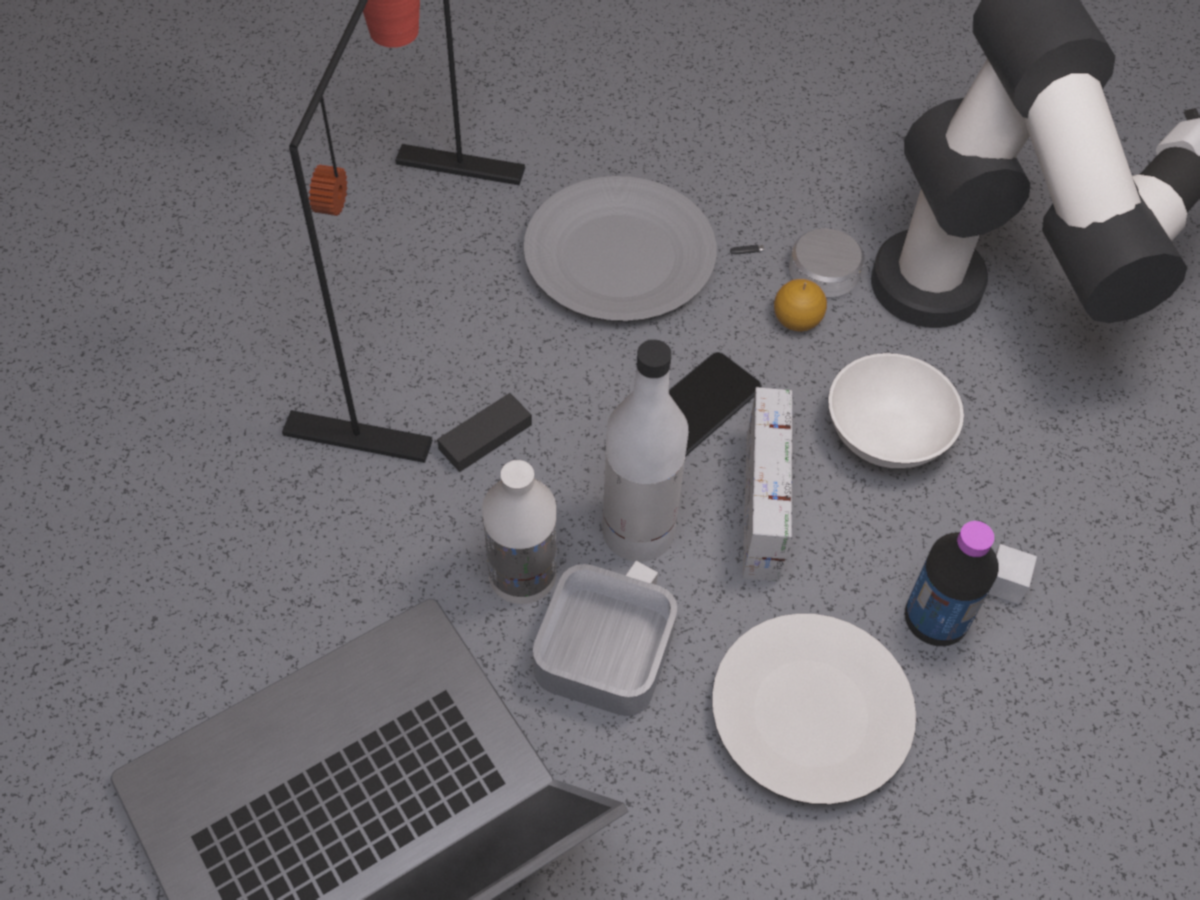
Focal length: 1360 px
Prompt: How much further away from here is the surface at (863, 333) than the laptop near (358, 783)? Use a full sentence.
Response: Measured from the camera, the surface at (863, 333) sits behind the laptop near (358, 783) by 0.32 meters.

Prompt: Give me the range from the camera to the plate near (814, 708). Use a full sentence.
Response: The distance between the lens and the plate near (814, 708) is 1.32 meters.

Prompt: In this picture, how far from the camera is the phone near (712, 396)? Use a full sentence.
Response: The estimated depth of the phone near (712, 396) from the camera is 1.51 meters.

